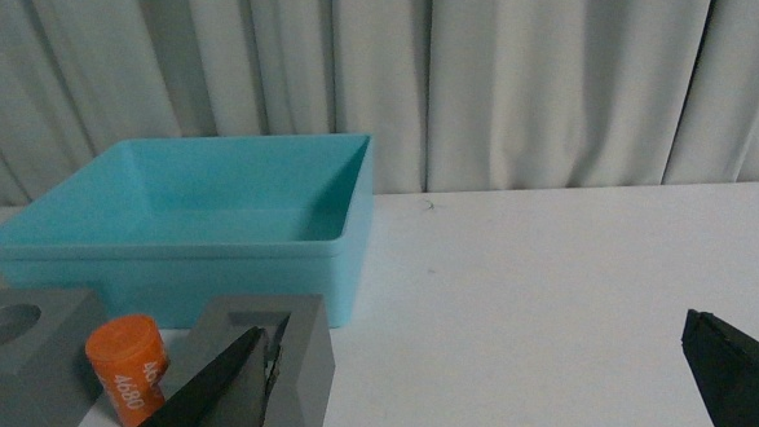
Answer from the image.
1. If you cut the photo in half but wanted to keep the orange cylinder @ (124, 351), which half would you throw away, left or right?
right
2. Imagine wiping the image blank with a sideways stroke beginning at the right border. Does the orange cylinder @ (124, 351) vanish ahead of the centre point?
no
